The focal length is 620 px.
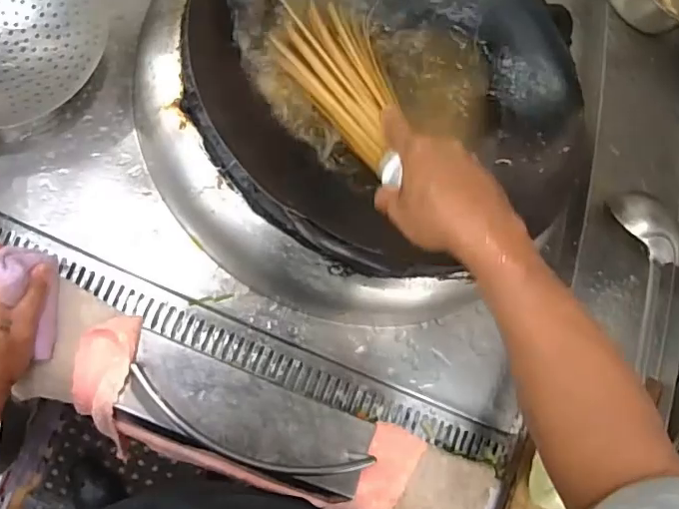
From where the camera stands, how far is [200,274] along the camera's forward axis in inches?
25.25

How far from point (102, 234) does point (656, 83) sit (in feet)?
2.748

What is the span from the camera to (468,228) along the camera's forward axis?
424 mm

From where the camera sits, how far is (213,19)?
0.555m

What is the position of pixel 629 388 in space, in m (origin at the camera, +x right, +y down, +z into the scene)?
(0.193, 0.085, 0.365)

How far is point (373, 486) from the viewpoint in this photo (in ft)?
1.911

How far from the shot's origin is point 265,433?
22.13 inches

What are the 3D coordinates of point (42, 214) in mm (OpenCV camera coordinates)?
(-314, -45, 598)

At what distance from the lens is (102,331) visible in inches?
20.58

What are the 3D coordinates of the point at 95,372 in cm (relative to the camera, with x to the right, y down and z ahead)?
(-22.3, 11.0, 52.8)

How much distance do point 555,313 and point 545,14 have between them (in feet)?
1.453

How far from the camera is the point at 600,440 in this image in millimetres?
364

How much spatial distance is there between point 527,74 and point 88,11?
51.2 cm

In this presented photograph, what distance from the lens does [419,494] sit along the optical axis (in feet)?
1.961

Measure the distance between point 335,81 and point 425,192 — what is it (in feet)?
0.609

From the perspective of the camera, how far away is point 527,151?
0.671 metres
